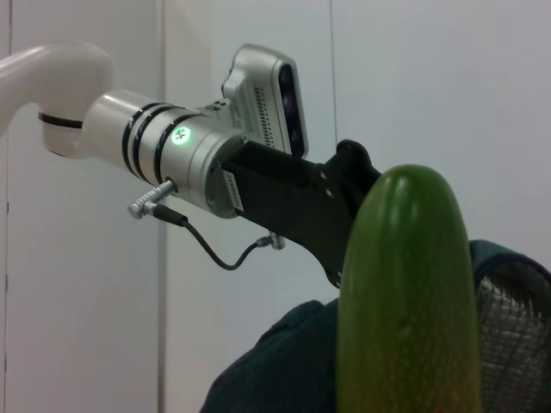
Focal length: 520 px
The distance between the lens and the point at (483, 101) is 0.466 m.
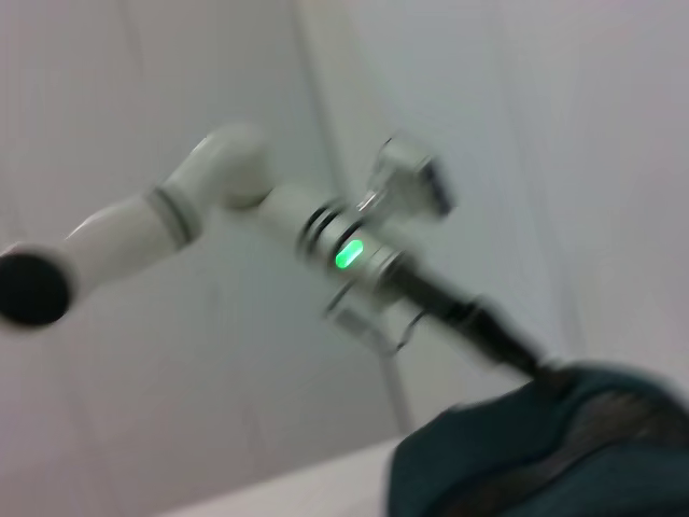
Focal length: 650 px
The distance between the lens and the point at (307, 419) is 1.068 m.
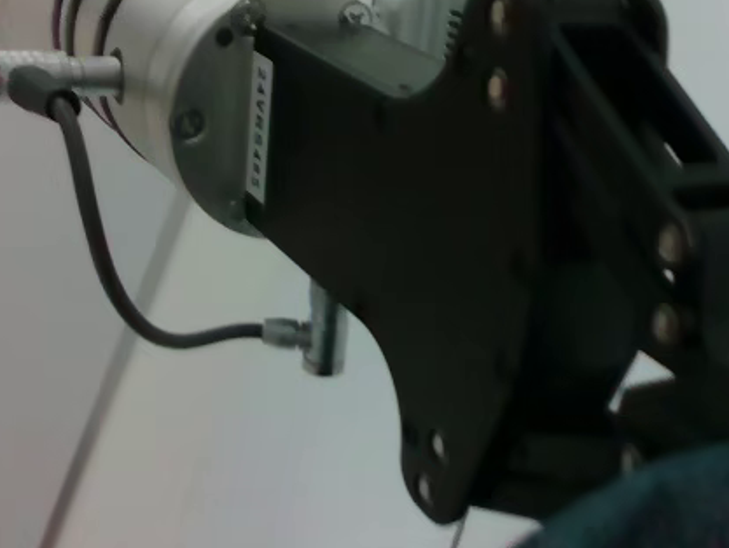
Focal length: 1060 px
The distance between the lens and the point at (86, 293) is 1.183 m.
